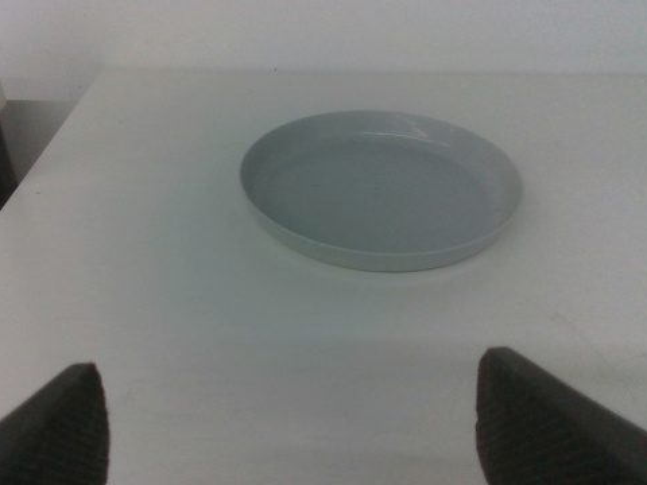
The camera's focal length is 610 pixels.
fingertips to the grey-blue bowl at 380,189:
31.8 cm.
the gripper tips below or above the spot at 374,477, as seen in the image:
Above.
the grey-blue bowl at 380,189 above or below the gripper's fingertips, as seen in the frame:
Above.
